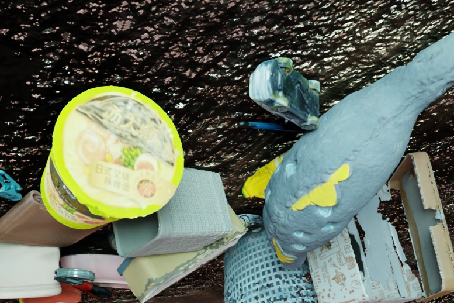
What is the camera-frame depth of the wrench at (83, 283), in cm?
78.8
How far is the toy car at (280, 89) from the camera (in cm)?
46.3
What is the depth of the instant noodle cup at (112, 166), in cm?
48.2
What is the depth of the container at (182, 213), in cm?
62.5
